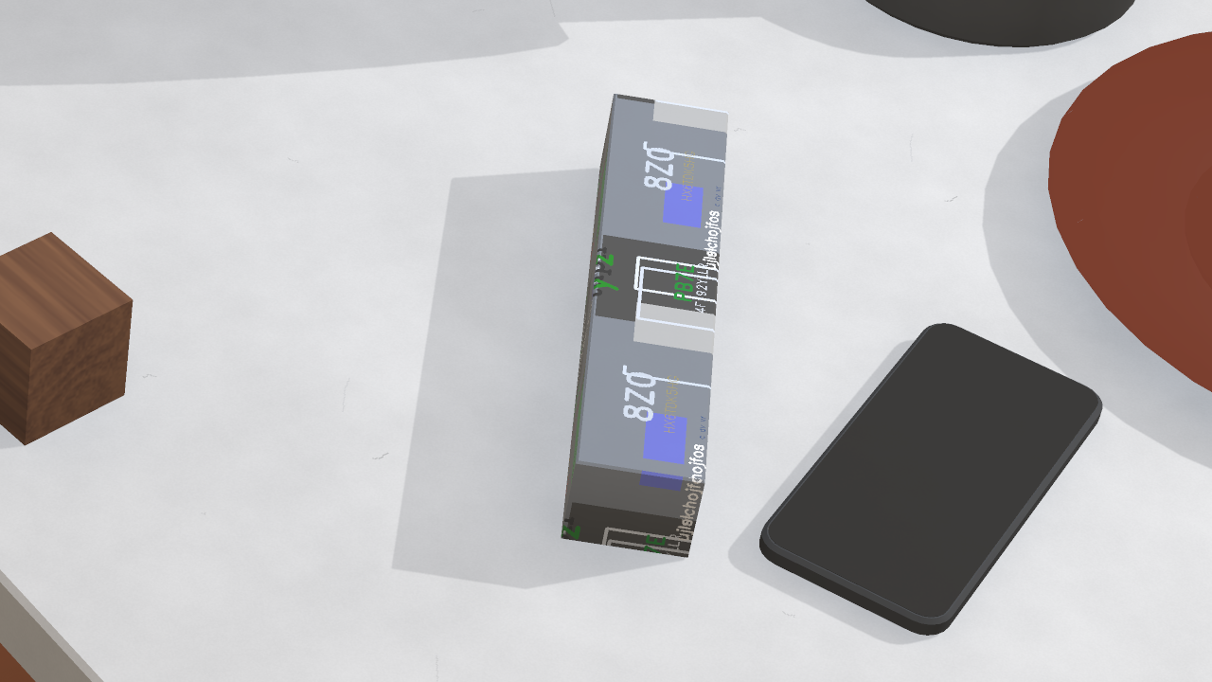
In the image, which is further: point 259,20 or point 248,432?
point 259,20

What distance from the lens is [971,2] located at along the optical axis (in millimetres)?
1487

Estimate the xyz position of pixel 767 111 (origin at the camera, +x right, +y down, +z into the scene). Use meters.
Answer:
(0.062, -0.088, 1.450)

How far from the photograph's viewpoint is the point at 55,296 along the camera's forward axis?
4.076 feet

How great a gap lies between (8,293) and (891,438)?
1.007 feet

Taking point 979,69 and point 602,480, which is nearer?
point 602,480

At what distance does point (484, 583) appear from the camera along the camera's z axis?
1.232m

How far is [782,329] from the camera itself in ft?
4.438

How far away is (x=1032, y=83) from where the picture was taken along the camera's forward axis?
1.489 metres

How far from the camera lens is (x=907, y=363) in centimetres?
133.6

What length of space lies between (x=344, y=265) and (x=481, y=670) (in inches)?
7.87

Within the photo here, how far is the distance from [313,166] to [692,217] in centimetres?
14.7

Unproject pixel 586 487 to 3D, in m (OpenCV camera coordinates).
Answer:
(-0.006, 0.048, 1.237)

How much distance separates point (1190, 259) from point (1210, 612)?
185 millimetres

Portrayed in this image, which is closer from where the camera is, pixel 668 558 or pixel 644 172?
pixel 668 558

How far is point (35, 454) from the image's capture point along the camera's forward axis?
1.247m

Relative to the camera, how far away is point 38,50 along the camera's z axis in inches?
55.52
